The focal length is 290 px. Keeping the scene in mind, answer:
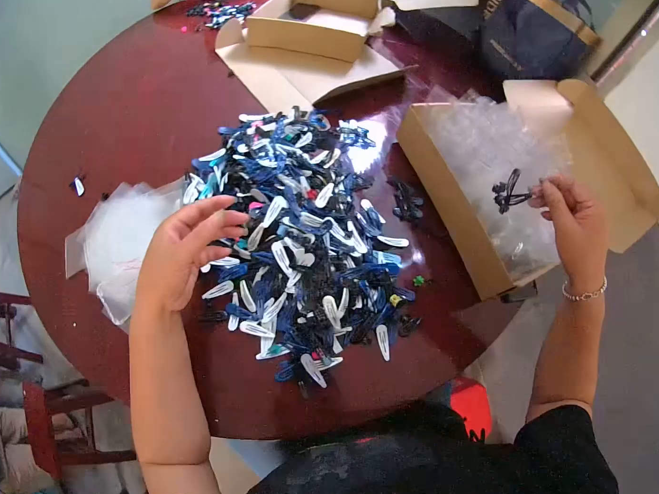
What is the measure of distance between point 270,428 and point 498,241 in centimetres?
41.7

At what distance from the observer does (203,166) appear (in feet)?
1.39

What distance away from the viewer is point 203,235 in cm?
25.8

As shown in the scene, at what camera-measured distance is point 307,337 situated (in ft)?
1.12

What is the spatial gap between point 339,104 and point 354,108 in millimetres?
30

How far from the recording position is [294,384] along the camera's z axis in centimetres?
33.6

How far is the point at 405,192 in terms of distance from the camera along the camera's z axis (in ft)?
1.48

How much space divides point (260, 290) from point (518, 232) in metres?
0.37

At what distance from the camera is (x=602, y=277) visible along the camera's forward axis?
201 millimetres

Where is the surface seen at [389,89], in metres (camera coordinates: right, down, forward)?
(0.110, -0.306, 0.498)

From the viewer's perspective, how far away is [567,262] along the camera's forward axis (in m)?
0.22

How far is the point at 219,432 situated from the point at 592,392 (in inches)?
20.38

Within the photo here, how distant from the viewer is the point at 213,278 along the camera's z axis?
1.187 feet

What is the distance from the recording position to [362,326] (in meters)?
0.36

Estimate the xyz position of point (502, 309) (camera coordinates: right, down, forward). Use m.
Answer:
(0.289, 0.104, 0.419)

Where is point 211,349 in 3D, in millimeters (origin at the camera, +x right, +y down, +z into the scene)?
(-157, 132, 343)
